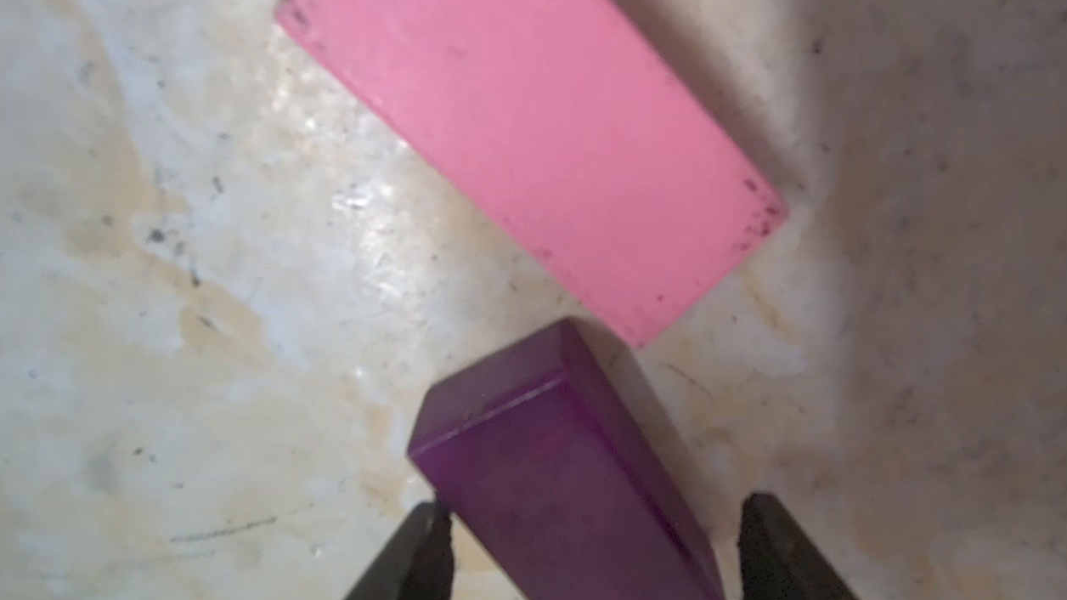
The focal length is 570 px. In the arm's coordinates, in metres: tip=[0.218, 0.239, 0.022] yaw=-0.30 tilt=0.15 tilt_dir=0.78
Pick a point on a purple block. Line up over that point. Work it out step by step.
Purple block: pixel (543, 469)
Spot straight below the gripper: (589, 543)
Gap right in the image ≈ -0.007 m
Gap up in the image ≈ 0.015 m
Image right, in the arm's axes = (cos(yaw), sin(yaw)) = (cos(-0.30), sin(-0.30)) = (0.955, -0.296)
Image up, in the arm's axes = (-sin(yaw), cos(yaw)) = (0.296, 0.955)
Move = gap right · image right + gap up · image up = -0.007 · (0.955, -0.296) + 0.015 · (0.296, 0.955) = (-0.002, 0.016) m
Target = tip + move = (0.218, 0.239) + (-0.002, 0.016) = (0.216, 0.255) m
Distance to move = √((-0.002)² + 0.016²) = 0.016 m
Lined up already (within 0.02 m)? 0.016 < 0.02, so yes
